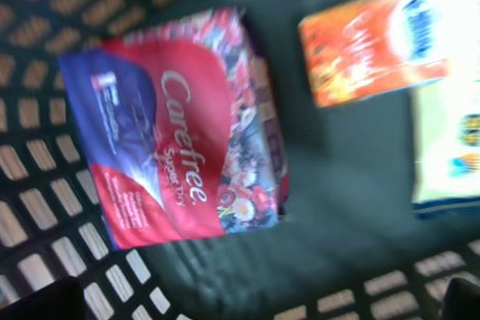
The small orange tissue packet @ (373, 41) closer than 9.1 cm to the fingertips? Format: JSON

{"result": false}

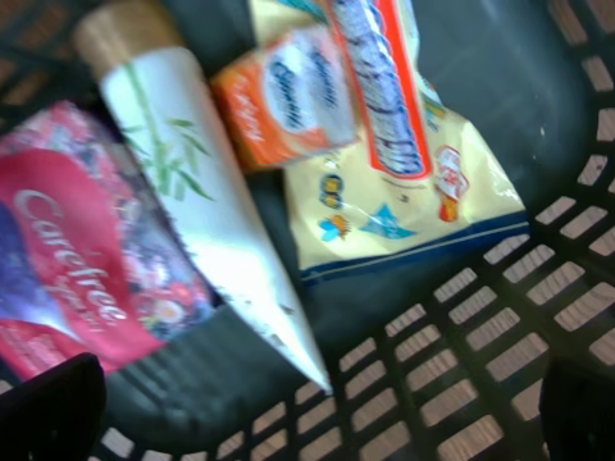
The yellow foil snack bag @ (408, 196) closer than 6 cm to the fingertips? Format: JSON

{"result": false}

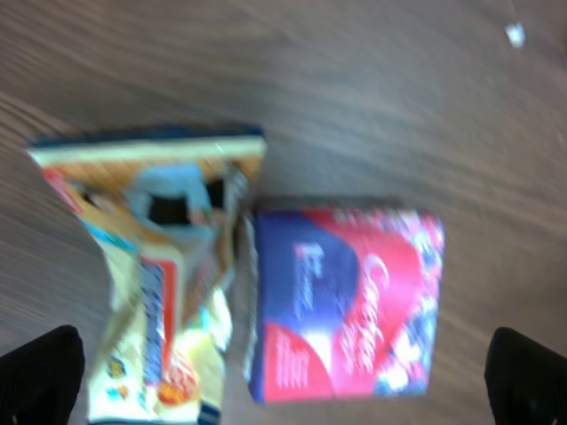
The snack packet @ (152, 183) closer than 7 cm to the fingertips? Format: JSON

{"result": false}

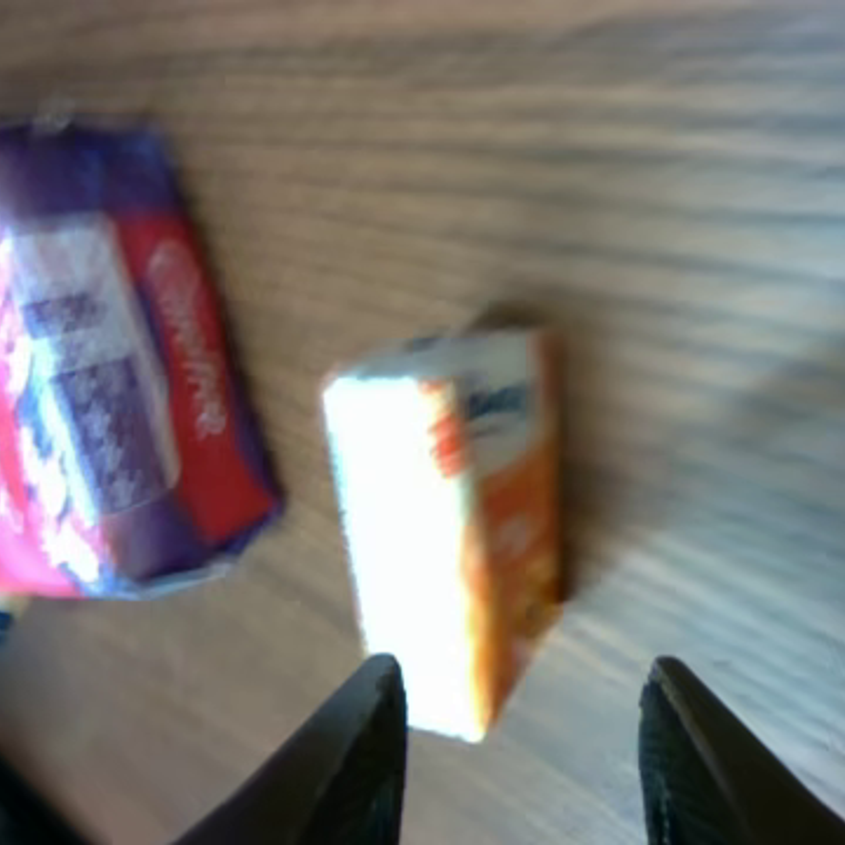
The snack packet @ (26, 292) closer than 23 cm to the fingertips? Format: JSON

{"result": true}

